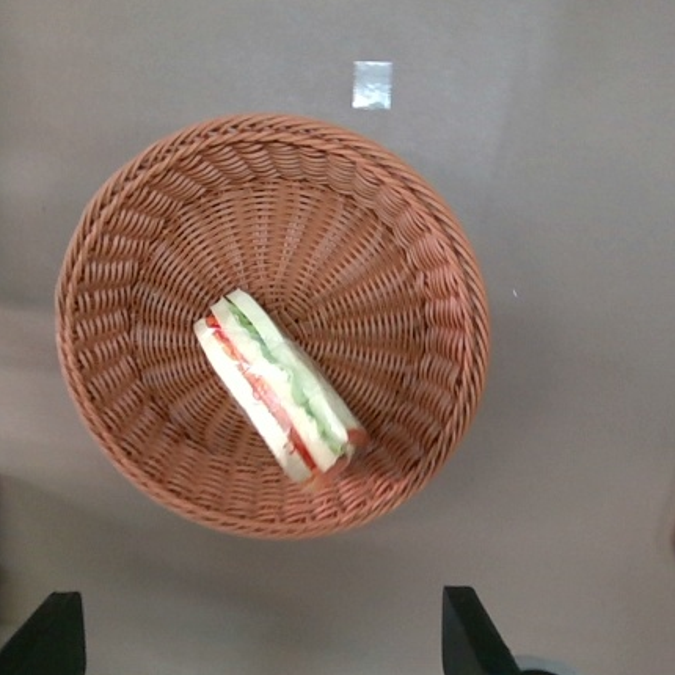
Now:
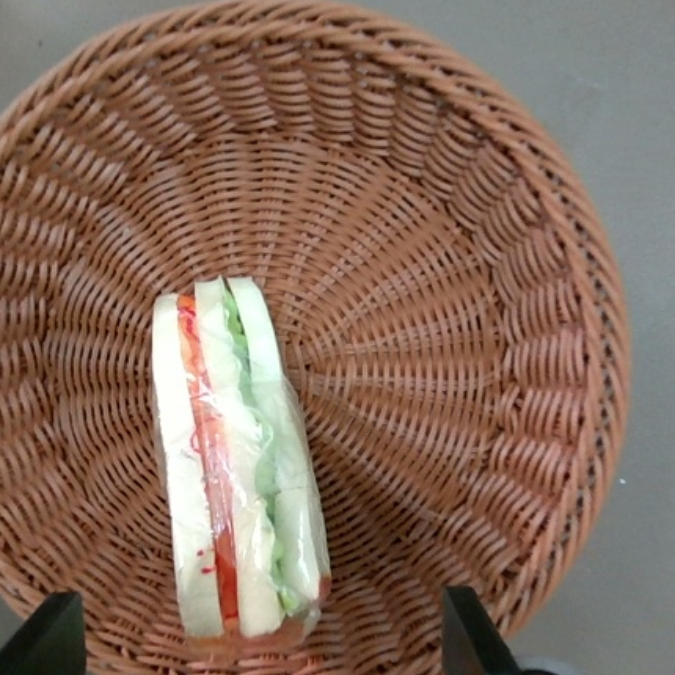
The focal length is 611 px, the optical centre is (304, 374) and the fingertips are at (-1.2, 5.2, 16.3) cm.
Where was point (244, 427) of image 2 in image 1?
[276, 376]
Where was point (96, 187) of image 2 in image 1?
[147, 233]
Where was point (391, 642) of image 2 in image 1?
[415, 448]
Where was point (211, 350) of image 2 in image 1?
[238, 342]
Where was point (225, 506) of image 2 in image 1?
[285, 419]
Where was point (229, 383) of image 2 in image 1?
[257, 356]
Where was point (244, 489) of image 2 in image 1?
[291, 406]
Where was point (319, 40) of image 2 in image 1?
[275, 140]
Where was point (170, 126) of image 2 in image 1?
[189, 189]
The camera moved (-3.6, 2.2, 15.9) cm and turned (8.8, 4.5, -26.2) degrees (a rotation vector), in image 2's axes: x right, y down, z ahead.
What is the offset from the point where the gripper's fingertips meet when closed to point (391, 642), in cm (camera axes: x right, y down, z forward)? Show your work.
In image 1: (415, 448)
Lens distortion: small
Without the rotation = (415, 448) rotated by (-8.8, -4.5, 26.2) degrees = (304, 574)
Parallax in x = 304 − 391 = -87 px
Pixels from centre = 304 − 304 = 0 px
Depth = (focal length × move right − pixels from centre × move ahead) ÷ parallax = (611 × (-3.6) − 0 × 15.9) ÷ (-87) = (-2199.6 − 0) ÷ (-87) = -2199.6 ÷ (-87) = 25.3 cm
Right of the camera = (x − centre x) × depth ÷ focal length = (391 − 304) × 25.3 ÷ 611 = 3.6 cm
Down from the camera = (y − centre y) × depth ÷ focal length = (642 − 374) × 25.3 ÷ 611 = 11.1 cm
Offset = (right, down, depth) − fingertips = (3.6, 11.1, 25.3) − (-1.2, 5.2, 16.3) = (4.8, 5.9, 9.0) cm
Would the fingertips close on that exact spot? no
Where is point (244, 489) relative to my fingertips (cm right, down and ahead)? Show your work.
In image 1: (291, 406)
Lens distortion: small
Without the rotation = (291, 406) rotated by (-8.8, -4.5, 26.2) degrees = (209, 478)
Parallax in x = 209 − 244 = -35 px
Pixels from centre = 209 − 304 = -95 px
Depth = (focal length × move right − pixels from centre × move ahead) ÷ parallax = (611 × (-3.6) − (-95) × 15.9) ÷ (-35) = (-2199.6 − (-1510.5)) ÷ (-35) = -689.1 ÷ (-35) = 19.7 cm
Right of the camera = (x − centre x) × depth ÷ focal length = (244 − 304) × 19.7 ÷ 611 = -1.9 cm
Down from the camera = (y − centre y) × depth ÷ focal length = (489 − 374) × 19.7 ÷ 611 = 3.7 cm
Offset = (right, down, depth) − fingertips = (-1.9, 3.7, 19.7) − (-1.2, 5.2, 16.3) = (-0.7, -1.5, 3.4) cm
Would the fingertips close on that exact spot? no
